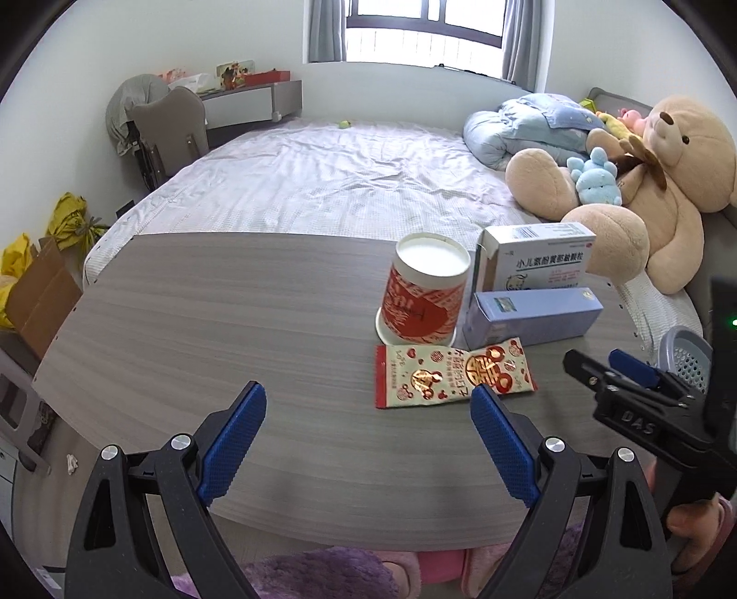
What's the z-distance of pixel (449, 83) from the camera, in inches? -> 47.5
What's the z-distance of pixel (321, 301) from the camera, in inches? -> 10.4
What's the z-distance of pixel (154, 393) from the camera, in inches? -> 7.2
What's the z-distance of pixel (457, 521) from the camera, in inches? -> 5.4
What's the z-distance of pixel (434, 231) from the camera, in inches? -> 21.3
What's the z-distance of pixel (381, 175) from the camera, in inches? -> 28.8
